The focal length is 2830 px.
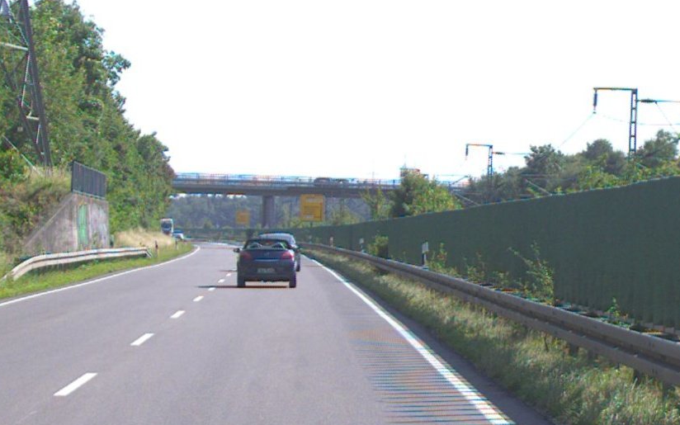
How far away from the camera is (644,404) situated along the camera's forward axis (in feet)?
75.2

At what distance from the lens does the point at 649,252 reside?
25.6 metres

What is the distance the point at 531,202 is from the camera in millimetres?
40447

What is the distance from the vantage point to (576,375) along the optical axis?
27.8 meters

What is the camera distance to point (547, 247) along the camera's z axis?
37.3 m

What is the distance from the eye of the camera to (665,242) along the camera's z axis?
24288 millimetres

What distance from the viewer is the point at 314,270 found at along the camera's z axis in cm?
7632

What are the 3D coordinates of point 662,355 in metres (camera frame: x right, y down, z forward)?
(2.52, 1.11, 22.06)

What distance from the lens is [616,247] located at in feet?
93.0

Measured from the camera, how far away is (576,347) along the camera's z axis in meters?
30.6
